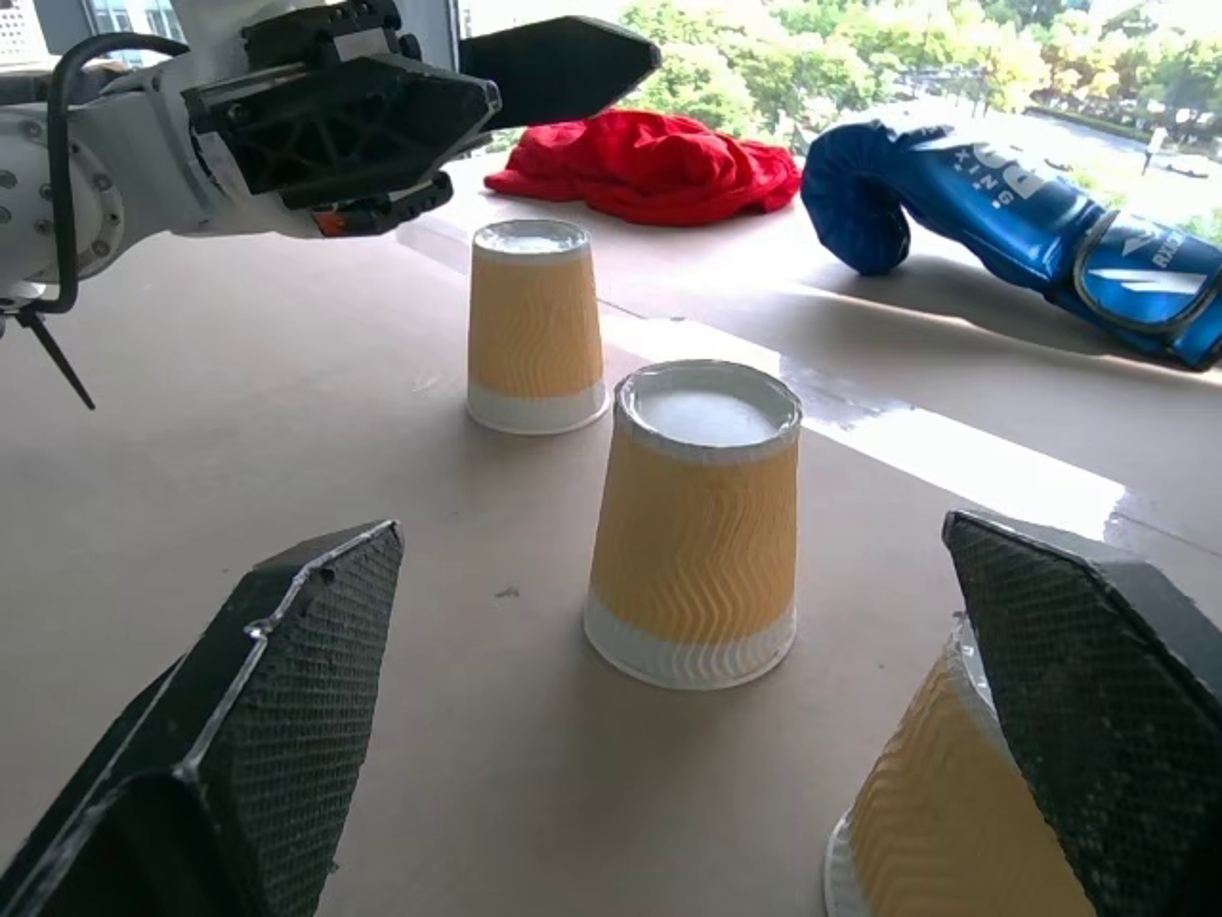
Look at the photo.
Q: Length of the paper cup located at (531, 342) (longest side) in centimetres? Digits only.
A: 10.0
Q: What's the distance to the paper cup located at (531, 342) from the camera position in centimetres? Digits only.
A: 34.3
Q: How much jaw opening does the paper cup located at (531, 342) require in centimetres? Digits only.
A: 6.1
